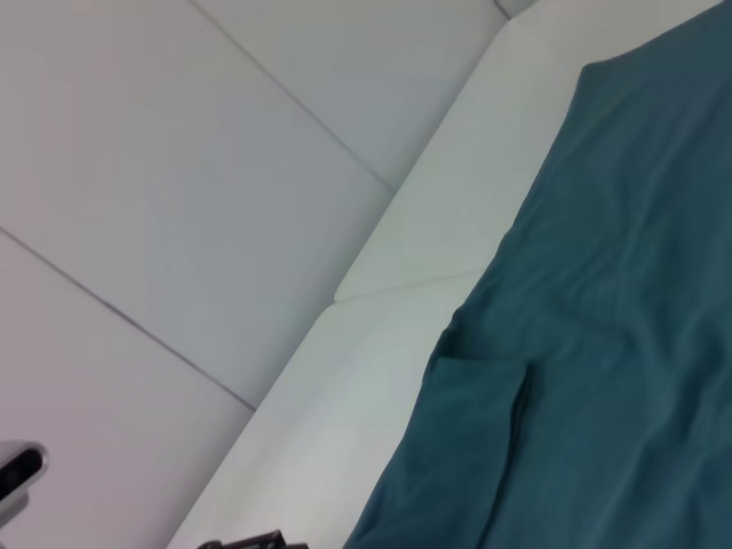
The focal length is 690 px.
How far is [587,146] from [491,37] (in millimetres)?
579

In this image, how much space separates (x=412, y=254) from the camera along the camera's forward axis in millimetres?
818

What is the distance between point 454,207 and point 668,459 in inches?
19.18

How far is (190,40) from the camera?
920 mm

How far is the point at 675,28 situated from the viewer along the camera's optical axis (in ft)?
2.200

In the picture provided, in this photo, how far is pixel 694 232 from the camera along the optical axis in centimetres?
46.1

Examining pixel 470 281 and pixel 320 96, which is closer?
pixel 470 281

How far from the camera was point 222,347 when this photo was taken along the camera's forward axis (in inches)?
36.10

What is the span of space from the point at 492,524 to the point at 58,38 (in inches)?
29.54

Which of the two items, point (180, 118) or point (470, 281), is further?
point (180, 118)

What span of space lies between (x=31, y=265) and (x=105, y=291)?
86 mm

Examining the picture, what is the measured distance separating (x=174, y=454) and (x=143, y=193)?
33.1 cm

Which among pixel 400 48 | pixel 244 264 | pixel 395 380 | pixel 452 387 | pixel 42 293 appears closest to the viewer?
pixel 452 387

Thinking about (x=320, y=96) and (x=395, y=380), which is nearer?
(x=395, y=380)

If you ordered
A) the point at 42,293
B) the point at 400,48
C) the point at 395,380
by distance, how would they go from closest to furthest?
the point at 395,380 < the point at 42,293 < the point at 400,48

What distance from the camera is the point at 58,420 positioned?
0.818 metres

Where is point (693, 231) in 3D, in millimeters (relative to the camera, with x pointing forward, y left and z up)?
(463, -213, 31)

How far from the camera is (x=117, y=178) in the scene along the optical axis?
0.867m

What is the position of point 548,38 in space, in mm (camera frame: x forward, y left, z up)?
(945, -238, 324)

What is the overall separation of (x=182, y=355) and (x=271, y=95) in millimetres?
377

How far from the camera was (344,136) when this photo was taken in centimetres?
102.4

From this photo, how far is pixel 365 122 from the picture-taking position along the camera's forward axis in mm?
1043

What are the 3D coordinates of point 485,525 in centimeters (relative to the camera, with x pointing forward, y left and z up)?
(43.0, -7.0, -15.3)
